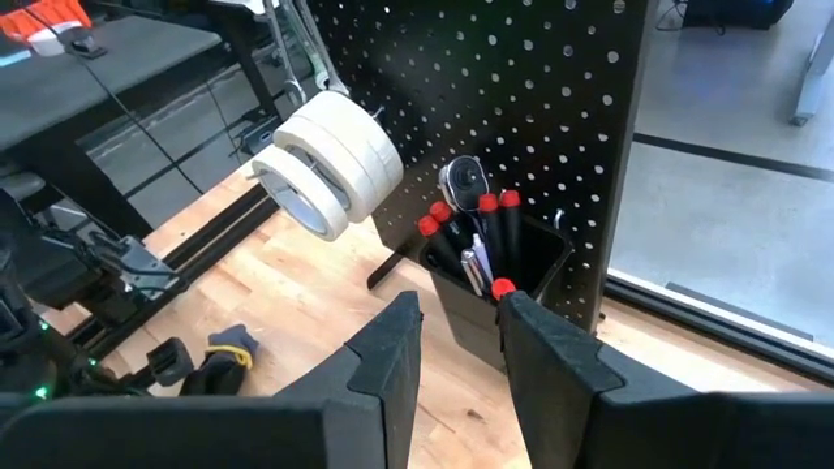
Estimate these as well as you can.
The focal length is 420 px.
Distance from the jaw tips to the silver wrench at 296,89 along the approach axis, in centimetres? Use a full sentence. Depth-wise, along the approach, the silver wrench at 296,89 lies in front of the fingers by 30.0cm.
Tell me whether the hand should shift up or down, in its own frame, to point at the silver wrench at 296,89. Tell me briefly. Move the gripper up.
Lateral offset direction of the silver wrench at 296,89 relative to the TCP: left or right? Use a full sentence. Horizontally, the silver wrench at 296,89 is offset from the gripper to the left.
